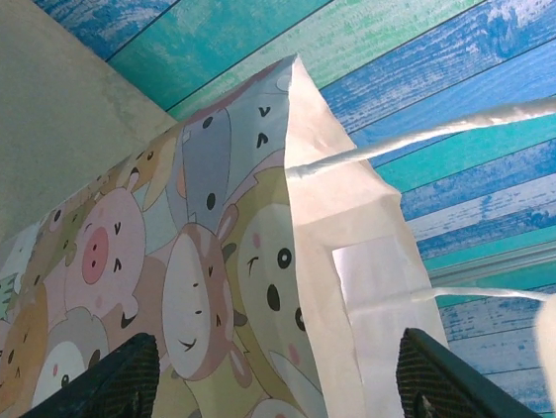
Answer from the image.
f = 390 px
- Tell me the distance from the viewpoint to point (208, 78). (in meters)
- Approx. 0.488 metres.
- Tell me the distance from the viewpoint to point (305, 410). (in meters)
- Approx. 0.094 metres.
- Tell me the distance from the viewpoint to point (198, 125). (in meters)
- Approx. 0.161 metres.
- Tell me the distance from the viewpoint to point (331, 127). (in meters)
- Approx. 0.172 metres.
